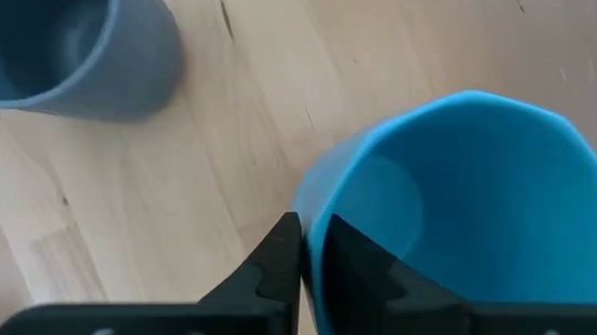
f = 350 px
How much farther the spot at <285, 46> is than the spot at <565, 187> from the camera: 11 centimetres.
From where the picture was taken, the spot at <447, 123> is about 12 centimetres away.
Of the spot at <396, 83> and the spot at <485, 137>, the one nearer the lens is the spot at <485, 137>.
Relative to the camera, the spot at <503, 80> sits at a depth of 21 centimetres.
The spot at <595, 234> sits 10 centimetres from the camera.
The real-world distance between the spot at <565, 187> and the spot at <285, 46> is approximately 16 centimetres.
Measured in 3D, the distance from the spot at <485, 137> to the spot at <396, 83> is 11 centimetres.
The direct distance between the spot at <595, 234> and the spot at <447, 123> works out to 5 centimetres.
